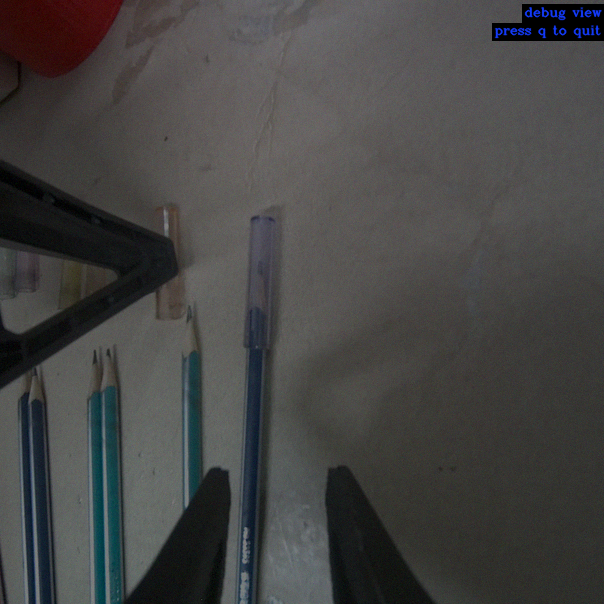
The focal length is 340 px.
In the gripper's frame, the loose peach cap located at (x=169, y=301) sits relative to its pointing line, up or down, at 18 mm up.
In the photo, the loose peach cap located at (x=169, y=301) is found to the left of the gripper.
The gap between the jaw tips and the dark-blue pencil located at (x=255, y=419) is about 36 mm.
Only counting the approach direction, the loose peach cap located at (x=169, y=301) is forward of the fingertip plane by 75 mm.
